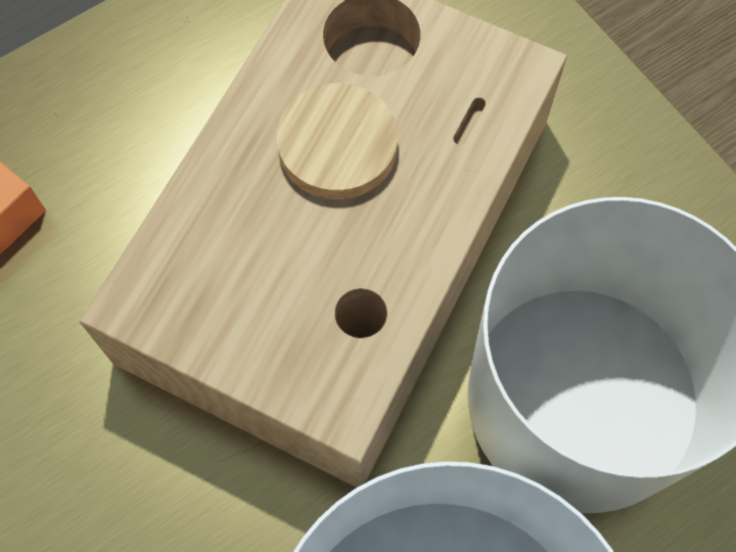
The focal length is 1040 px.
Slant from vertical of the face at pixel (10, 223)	0°
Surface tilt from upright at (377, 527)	90°
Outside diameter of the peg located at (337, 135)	4.5 centimetres
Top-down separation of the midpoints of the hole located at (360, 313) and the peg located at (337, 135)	6.7 centimetres
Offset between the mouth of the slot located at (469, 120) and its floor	0.6 centimetres
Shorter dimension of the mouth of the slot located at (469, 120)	0.5 centimetres
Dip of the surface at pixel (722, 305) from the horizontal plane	89°
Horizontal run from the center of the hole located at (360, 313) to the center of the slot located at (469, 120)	8.8 centimetres
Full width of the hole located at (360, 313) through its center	1.9 centimetres
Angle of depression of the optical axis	69°
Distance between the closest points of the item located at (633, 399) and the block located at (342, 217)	1.5 centimetres
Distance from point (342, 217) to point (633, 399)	13.4 centimetres
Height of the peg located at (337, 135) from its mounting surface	0.8 centimetres
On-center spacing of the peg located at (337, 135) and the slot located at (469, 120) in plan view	5.1 centimetres
